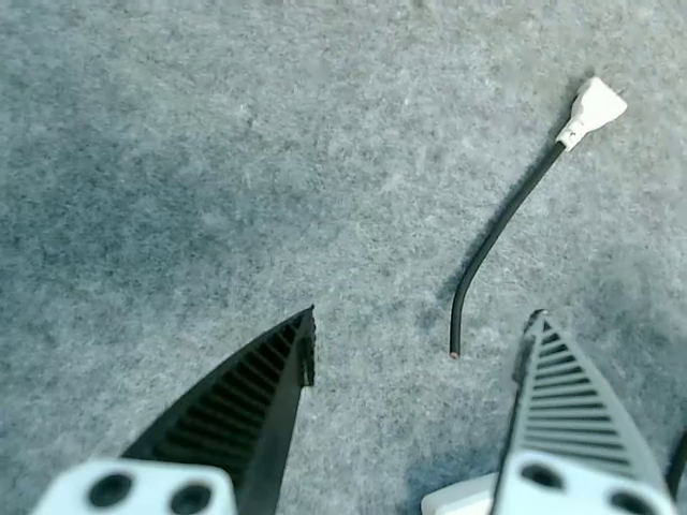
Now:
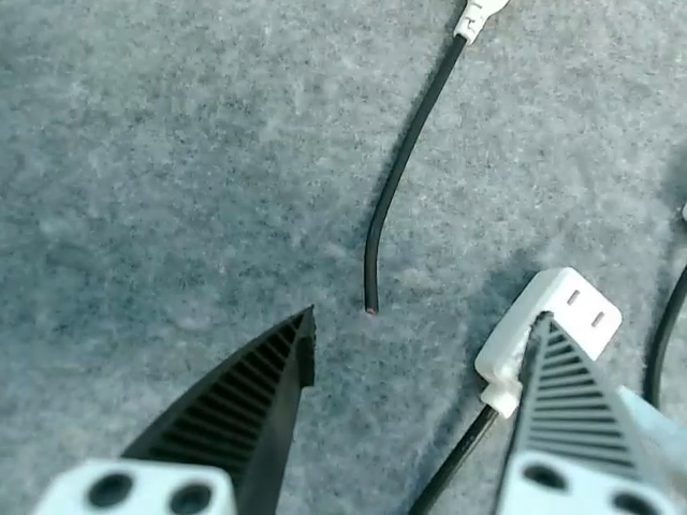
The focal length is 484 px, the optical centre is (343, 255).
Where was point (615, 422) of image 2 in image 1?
on the gripper
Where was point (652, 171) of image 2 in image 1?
out of view
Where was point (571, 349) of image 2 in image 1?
on the gripper
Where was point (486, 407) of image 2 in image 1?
hidden
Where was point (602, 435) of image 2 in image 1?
on the gripper
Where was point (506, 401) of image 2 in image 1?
hidden
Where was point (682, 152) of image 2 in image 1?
out of view
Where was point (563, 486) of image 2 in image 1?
on the gripper
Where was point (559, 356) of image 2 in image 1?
on the gripper
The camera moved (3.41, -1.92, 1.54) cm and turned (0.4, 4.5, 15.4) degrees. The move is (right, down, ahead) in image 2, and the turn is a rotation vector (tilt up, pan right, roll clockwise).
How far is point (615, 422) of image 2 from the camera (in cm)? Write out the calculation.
In image 1: it moves with the camera, so can't triangulate
Estimated depth ~ 8.6 cm
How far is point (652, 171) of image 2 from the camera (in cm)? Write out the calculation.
In image 1: out of view, so can't triangulate
Estimated depth ~ 20.4 cm
